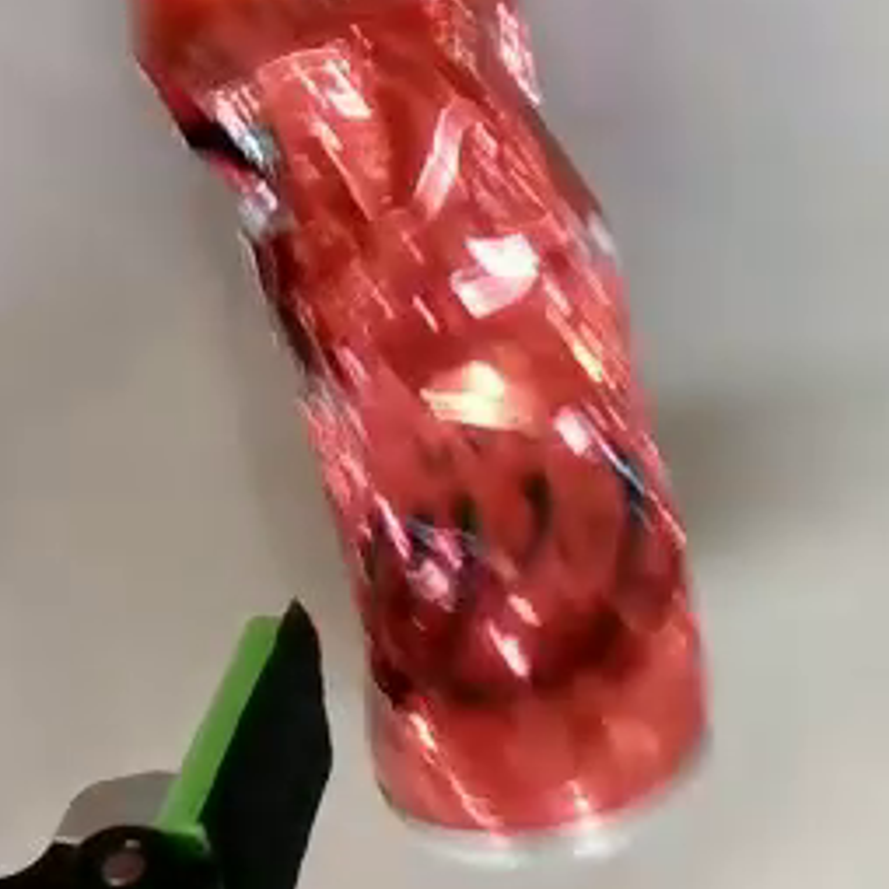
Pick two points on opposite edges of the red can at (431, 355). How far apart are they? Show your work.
Real size ≈ 4.2 cm
Opposite edges: (303, 394), (625, 298)
Size in pixels = sqrt((625 - 303)^2 + (394 - 298)^2) = 336 px
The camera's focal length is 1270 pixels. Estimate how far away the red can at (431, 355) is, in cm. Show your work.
Depth = focal length * real size / size in pixels = 1270 * 4.2 / 336 = 15.9 cm
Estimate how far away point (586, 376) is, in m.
0.16
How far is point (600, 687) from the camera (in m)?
0.16
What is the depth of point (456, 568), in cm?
15.7
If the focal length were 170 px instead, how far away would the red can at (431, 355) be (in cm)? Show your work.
Depth = focal length * real size / size in pixels = 170 * 4.2 / 336 = 2.1 cm
